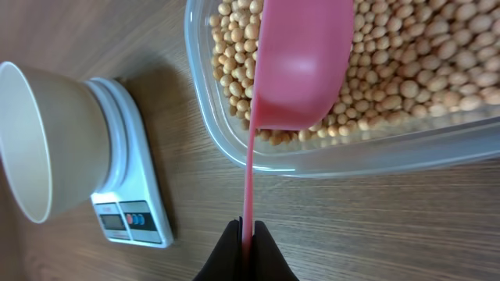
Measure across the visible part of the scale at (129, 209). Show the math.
True span ~ 21.1 cm
Opposite edges: (94, 78), (139, 244)
Apparent span = sqrt((139 - 94)**2 + (244 - 78)**2) = 172 px
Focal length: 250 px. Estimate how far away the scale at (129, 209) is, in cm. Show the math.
Distance = focal length * true span / apparent span = 250 * 21.1 / 172 = 30.7 cm
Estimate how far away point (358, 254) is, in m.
0.174
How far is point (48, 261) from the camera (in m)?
0.636
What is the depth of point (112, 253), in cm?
40.6
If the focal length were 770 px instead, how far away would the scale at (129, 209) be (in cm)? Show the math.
Distance = focal length * true span / apparent span = 770 * 21.1 / 172 = 94.5 cm
